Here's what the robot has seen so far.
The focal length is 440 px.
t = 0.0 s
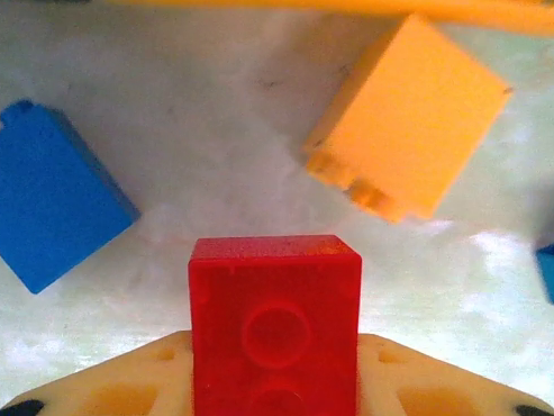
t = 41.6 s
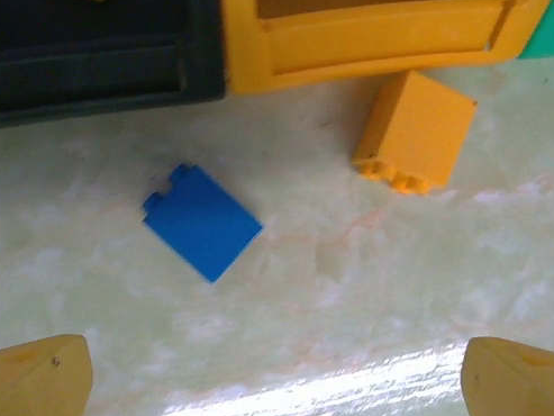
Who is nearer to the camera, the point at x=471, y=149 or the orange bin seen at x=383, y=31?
The orange bin seen at x=383, y=31
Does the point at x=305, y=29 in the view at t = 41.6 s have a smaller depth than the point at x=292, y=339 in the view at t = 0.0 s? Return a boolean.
False
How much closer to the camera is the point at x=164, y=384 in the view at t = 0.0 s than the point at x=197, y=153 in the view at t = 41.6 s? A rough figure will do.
122 millimeters
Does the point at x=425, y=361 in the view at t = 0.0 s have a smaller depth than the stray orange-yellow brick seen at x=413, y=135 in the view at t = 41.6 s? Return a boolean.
True
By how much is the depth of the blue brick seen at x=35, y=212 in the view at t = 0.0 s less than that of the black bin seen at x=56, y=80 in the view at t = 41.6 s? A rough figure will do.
35 millimeters
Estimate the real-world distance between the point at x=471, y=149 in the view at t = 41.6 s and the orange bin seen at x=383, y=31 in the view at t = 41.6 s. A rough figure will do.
Approx. 84 millimeters
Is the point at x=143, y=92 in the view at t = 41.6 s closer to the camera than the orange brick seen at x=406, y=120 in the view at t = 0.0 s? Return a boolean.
False
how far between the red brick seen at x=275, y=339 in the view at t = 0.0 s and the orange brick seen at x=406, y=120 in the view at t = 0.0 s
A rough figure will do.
Approx. 60 millimeters
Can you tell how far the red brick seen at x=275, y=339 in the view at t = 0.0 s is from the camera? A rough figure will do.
Approx. 74 millimeters
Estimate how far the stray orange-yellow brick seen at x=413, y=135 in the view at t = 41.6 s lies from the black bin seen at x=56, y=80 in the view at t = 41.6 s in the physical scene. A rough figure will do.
Approx. 132 millimeters
